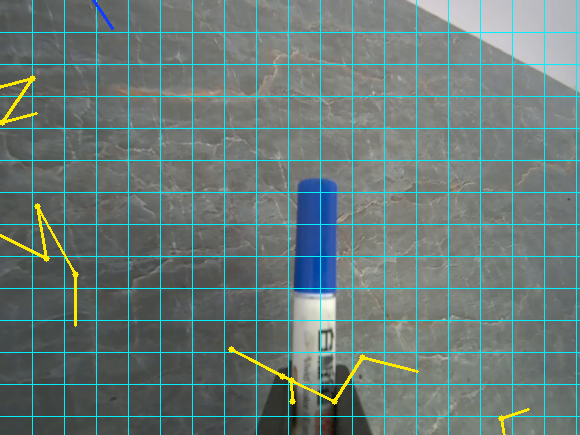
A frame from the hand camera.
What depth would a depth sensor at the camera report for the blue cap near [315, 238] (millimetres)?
83
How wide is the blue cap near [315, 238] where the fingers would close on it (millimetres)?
13
